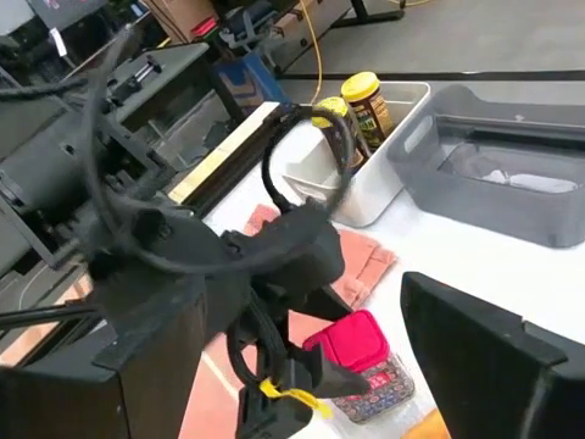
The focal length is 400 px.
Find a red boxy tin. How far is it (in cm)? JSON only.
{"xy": [354, 343], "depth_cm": 30.7}
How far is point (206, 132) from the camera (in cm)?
318.2
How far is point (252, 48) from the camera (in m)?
2.75
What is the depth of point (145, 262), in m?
0.17
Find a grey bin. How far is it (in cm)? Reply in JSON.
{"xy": [513, 168], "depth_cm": 44.0}
